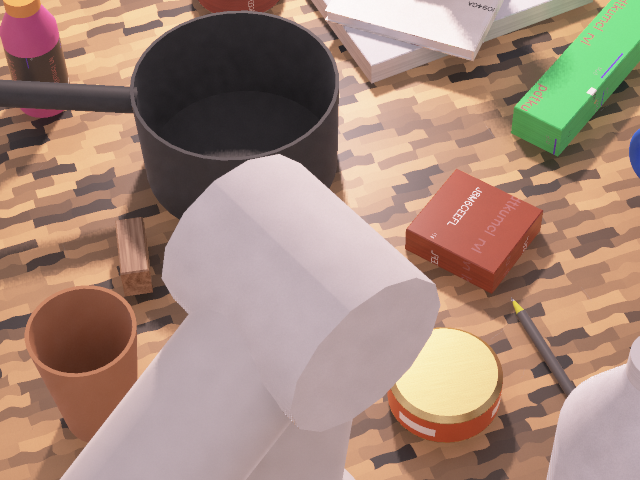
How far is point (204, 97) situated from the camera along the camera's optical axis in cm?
129.7

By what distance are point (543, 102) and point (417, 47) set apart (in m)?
0.13

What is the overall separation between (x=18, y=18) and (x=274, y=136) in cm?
23.8

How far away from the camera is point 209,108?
129.0cm

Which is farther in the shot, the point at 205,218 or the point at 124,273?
the point at 124,273

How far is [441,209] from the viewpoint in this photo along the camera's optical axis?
1.18 metres

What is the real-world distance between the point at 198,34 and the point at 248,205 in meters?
0.59

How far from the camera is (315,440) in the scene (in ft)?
2.40

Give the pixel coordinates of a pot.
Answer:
(215, 101)

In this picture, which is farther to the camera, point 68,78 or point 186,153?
point 68,78

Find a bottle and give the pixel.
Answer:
(33, 47)

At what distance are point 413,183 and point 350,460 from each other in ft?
0.90

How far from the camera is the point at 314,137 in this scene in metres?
1.15

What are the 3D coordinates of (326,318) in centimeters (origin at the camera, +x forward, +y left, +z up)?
(63.9, -0.3, -3.4)

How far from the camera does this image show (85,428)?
3.482 feet

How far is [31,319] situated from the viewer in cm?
102.2

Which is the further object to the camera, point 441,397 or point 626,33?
point 626,33

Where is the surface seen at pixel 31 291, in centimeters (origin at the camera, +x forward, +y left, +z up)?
(117.3, 23.2, -4.1)

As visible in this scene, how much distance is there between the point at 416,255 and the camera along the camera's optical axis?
118.7 centimetres
